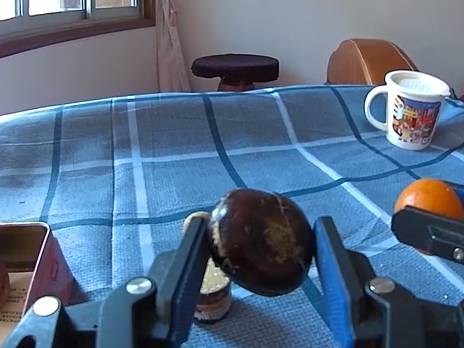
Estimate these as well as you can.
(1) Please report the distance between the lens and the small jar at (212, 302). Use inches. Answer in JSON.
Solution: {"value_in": 7}
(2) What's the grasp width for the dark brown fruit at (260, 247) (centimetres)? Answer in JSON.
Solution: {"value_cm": 4}
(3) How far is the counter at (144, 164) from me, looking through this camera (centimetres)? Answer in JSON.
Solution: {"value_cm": 35}
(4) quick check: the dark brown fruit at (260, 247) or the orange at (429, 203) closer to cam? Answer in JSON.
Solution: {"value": "dark brown fruit"}
